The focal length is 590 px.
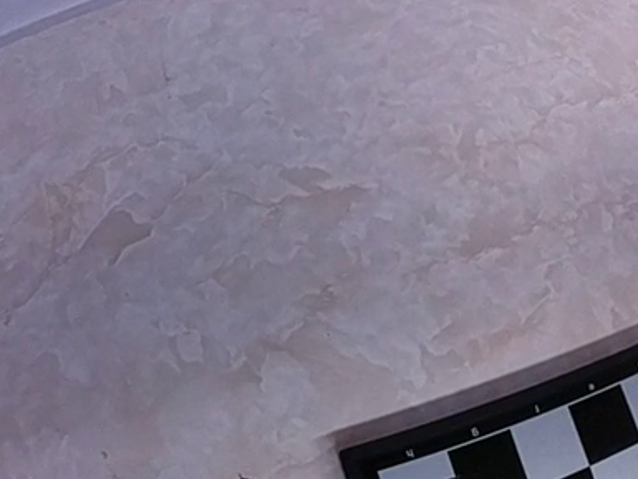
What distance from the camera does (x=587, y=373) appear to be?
26.2 centimetres

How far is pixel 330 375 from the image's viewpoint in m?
0.283

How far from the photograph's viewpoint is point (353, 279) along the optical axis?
304mm

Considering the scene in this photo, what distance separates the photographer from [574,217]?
12.49 inches

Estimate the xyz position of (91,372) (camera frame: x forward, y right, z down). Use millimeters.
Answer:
(284, -118, 69)

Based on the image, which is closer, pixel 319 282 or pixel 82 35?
pixel 319 282

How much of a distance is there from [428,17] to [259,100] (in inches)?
5.35

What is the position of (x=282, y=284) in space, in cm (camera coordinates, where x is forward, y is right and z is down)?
(30.3, -1.9, 2.3)

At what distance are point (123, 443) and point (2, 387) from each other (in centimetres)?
7.8

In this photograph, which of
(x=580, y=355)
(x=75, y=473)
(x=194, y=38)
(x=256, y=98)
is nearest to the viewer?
(x=75, y=473)

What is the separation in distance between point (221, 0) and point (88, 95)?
0.117 meters

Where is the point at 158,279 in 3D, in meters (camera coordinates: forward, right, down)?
(0.305, -0.086, 0.021)

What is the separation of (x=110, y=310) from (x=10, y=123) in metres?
0.159

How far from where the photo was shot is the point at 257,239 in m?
0.314

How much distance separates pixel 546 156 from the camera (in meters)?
0.335

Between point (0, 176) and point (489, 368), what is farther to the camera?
point (0, 176)

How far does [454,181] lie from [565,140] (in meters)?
0.082

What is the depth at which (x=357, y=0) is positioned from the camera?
0.391 metres

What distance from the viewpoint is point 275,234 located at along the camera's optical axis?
31.5cm

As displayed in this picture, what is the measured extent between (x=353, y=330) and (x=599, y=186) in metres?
0.174

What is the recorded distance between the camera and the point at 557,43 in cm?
37.6

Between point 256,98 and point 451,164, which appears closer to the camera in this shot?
point 451,164

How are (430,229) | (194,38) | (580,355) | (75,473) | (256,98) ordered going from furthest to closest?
(194,38)
(256,98)
(430,229)
(580,355)
(75,473)
